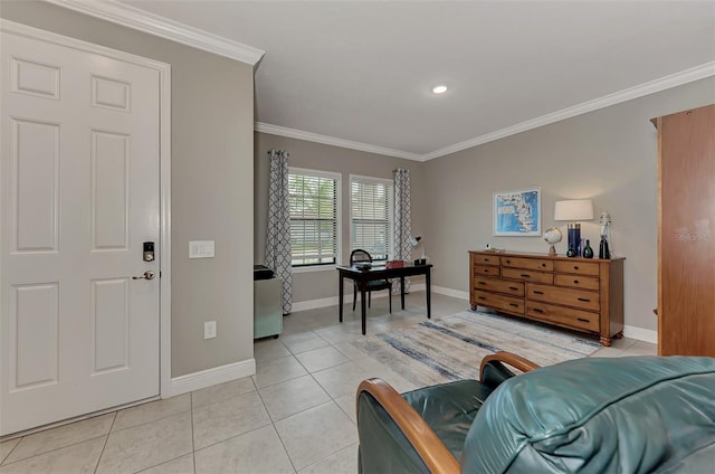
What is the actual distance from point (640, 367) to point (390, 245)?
15.5ft

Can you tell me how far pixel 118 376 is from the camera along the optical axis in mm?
1925

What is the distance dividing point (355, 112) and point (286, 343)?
9.22 ft

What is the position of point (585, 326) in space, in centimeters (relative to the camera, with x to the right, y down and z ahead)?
(238, 94, 304)

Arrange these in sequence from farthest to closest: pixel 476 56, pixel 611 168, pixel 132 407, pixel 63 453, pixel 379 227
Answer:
pixel 379 227 > pixel 611 168 > pixel 476 56 > pixel 132 407 > pixel 63 453

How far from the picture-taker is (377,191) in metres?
5.21

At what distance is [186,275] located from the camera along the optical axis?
215cm

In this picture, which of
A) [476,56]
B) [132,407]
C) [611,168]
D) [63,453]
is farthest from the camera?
[611,168]

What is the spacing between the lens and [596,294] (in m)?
2.97

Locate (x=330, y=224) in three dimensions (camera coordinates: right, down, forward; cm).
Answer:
(-44, -21, 471)

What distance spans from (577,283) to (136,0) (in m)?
4.43

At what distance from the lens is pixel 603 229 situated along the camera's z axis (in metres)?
3.19

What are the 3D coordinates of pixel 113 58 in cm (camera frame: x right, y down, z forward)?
(-159, -116, 190)

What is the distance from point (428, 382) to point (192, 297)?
1899 millimetres

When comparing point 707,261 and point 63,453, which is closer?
point 63,453

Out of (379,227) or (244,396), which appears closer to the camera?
(244,396)

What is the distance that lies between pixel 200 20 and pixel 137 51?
1.56 feet

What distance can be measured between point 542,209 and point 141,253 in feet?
14.5

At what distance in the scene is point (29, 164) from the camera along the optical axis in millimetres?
1697

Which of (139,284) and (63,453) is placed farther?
(139,284)

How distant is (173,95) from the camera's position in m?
2.09

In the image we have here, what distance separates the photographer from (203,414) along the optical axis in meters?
1.89

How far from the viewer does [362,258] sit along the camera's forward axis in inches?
174
